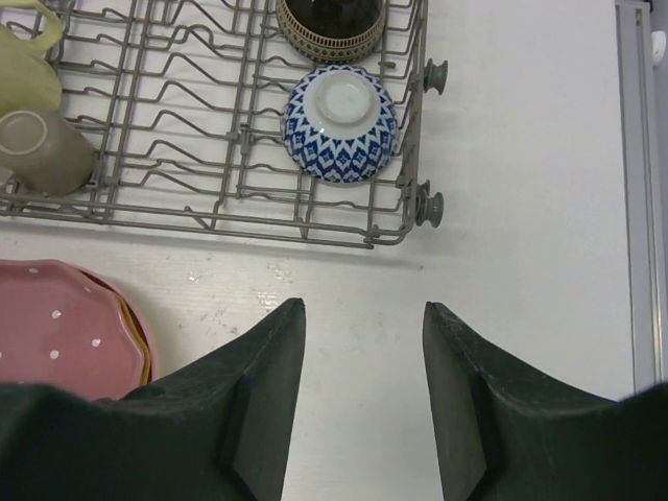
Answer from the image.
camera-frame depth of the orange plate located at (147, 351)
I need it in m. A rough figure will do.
Roughly 0.36 meters from the viewpoint.
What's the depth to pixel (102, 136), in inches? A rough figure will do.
Its depth is about 18 inches.
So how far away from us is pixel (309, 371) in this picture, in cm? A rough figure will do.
41 centimeters from the camera.
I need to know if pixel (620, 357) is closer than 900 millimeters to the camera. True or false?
True.
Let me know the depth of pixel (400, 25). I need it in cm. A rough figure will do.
About 48 centimeters.
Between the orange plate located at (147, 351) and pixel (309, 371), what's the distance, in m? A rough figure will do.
About 0.14 meters.
